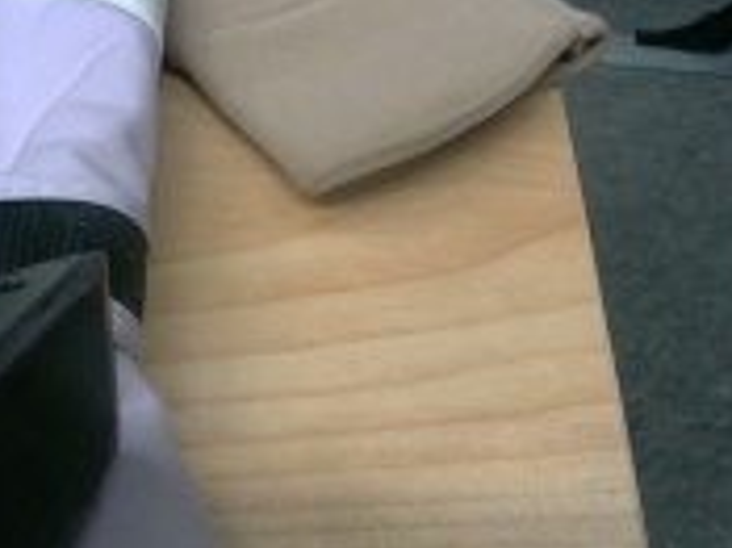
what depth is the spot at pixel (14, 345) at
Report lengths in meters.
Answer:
0.07 meters.
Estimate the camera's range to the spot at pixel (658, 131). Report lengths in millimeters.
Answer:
1186 millimeters.
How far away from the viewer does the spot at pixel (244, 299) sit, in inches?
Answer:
6 inches.
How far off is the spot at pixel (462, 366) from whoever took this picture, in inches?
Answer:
6 inches.
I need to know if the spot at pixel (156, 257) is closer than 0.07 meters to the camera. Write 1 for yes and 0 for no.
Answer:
0
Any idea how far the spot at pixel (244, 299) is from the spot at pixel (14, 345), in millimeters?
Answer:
84 millimeters.
